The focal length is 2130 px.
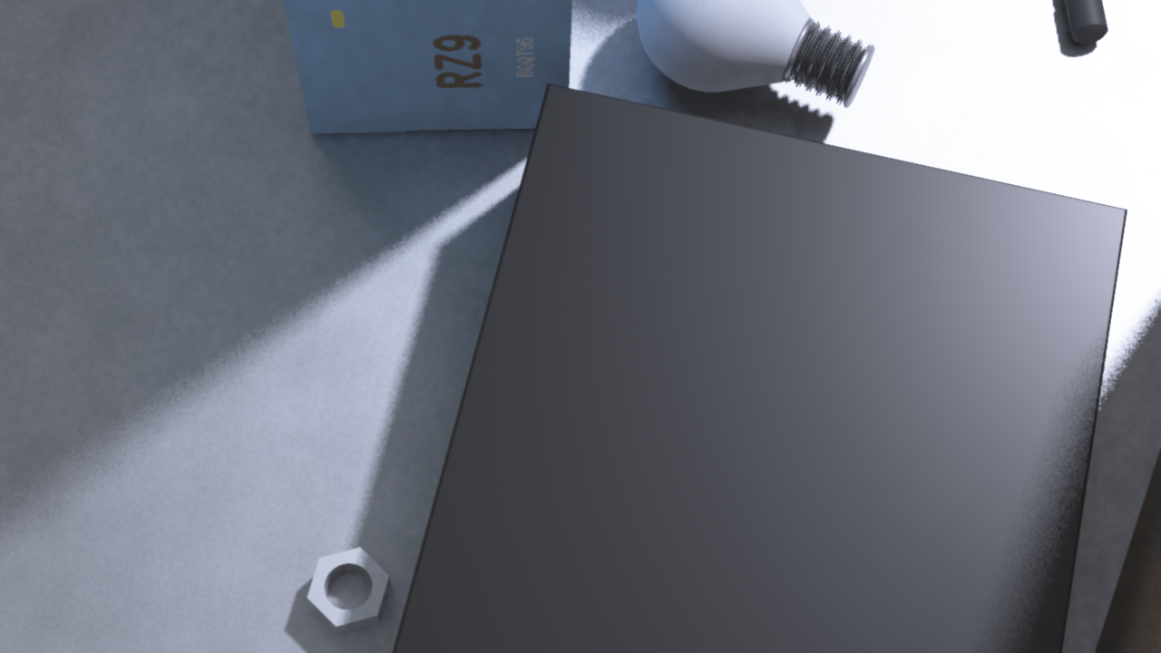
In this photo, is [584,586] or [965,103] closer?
[584,586]

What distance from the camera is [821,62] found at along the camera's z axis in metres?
0.503

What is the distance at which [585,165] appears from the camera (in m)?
0.469

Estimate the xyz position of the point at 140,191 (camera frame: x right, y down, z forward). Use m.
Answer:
(-0.106, -0.032, 0.511)

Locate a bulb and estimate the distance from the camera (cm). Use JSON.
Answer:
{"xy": [750, 46], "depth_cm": 49.8}

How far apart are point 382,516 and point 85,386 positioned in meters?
0.076

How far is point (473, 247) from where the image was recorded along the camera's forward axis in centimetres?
50.8

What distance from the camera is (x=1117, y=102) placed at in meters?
0.527

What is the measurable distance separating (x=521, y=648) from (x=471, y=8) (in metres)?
0.140

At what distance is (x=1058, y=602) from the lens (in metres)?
0.434

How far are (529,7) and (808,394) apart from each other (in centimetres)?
10.4

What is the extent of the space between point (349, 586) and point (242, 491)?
0.034 metres

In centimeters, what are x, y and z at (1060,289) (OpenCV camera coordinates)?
(10.4, -0.8, 46.0)

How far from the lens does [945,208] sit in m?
0.467

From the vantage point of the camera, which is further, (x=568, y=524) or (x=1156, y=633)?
(x=568, y=524)

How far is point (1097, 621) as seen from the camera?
0.476 meters

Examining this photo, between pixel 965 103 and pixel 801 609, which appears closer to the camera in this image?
pixel 801 609

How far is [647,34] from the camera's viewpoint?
1.658 feet
